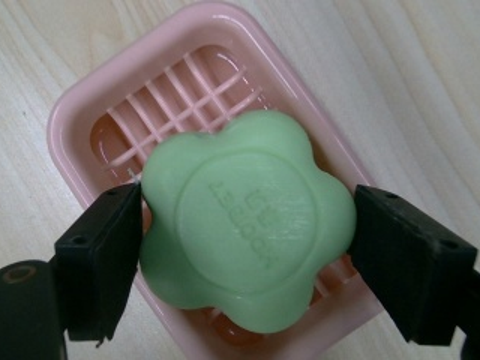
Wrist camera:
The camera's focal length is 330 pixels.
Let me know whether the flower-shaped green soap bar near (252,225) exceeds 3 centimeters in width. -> yes
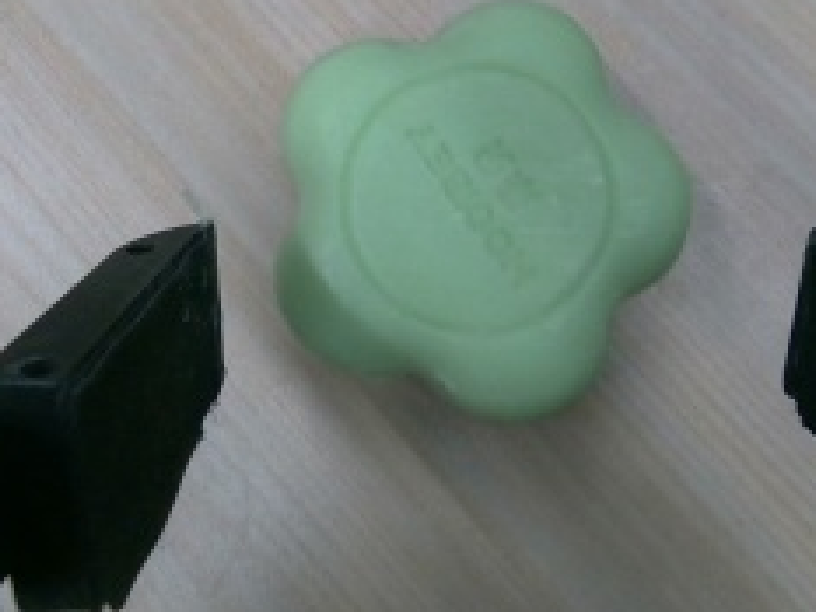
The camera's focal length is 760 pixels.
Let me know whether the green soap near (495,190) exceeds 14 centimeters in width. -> no
